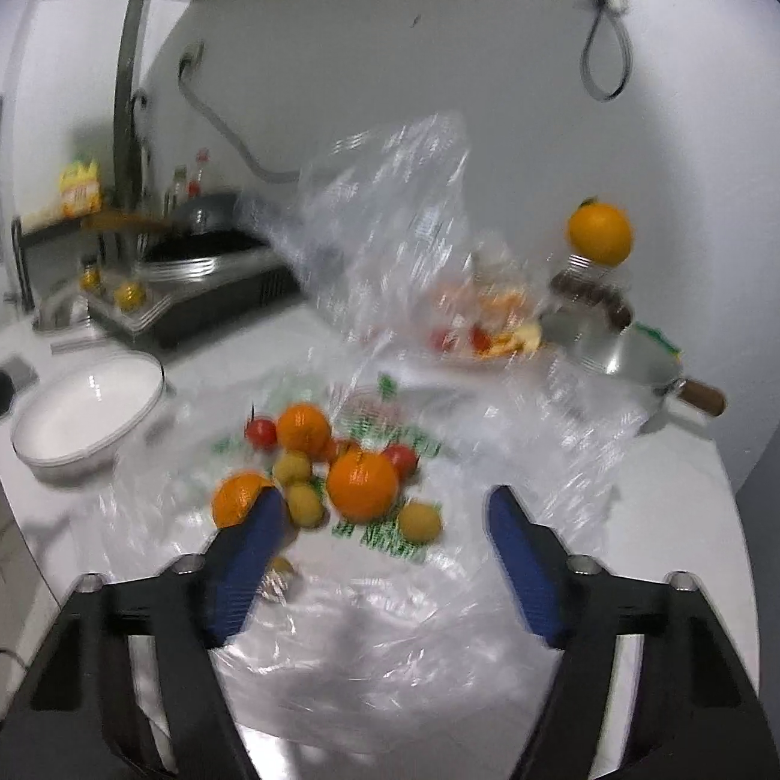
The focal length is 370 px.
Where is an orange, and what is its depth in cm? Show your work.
Position in the image: (361, 480)
Edges: (346, 453), (378, 517)
Size in the image = sqrt((378 - 346)^2 + (517 - 453)^2) = 72 px
True size: about 4.3 cm
Distance = focal length * true size / size in the image = 370 * 4.3 / 72 = 22.1 cm
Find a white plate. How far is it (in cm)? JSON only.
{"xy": [78, 415], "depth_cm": 27.9}
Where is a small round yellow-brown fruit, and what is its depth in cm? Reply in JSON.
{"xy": [418, 521], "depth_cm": 20.5}
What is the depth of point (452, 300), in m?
0.38
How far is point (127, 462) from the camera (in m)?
0.24
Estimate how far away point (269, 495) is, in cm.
11.2
